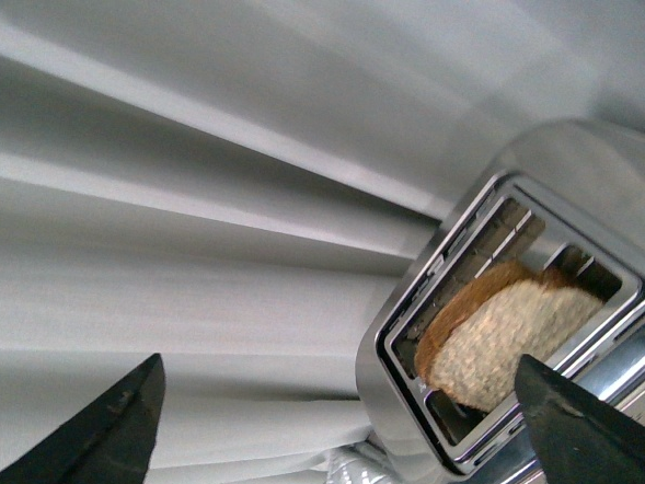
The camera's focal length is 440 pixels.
[request] If a pan meant to centre the toaster went the wrong way, which edge of the view would the toaster drift toward, right or left?
A. left B. right
[reply] B. right
[request] If the gripper must move away from the toaster, should it shift right or left in this view?
A. right B. left
[reply] B. left
